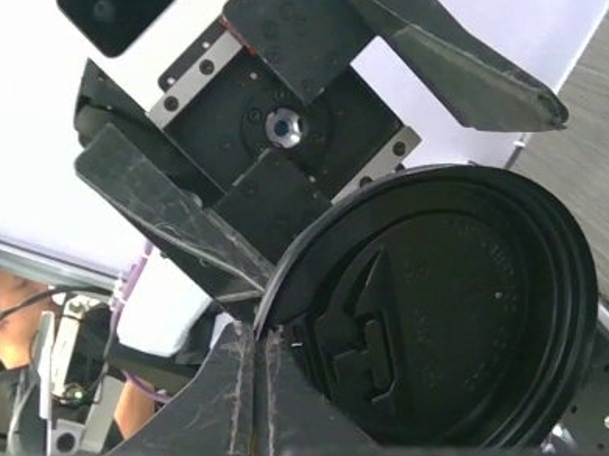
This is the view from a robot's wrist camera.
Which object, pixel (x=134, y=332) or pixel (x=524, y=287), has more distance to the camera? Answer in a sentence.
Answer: Depth comparison of pixel (x=134, y=332) and pixel (x=524, y=287): the farther is pixel (x=134, y=332).
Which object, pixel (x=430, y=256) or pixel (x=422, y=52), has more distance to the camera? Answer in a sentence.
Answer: Depth comparison of pixel (x=430, y=256) and pixel (x=422, y=52): the farther is pixel (x=422, y=52).
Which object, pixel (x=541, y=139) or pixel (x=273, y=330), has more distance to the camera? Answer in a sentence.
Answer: Depth comparison of pixel (x=541, y=139) and pixel (x=273, y=330): the farther is pixel (x=541, y=139).
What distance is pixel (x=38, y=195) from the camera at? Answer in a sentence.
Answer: From where the picture was taken, pixel (x=38, y=195) is about 29.5 inches away.
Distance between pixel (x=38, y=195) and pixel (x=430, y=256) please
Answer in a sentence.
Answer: The Euclidean distance from pixel (x=38, y=195) to pixel (x=430, y=256) measures 27.0 inches.
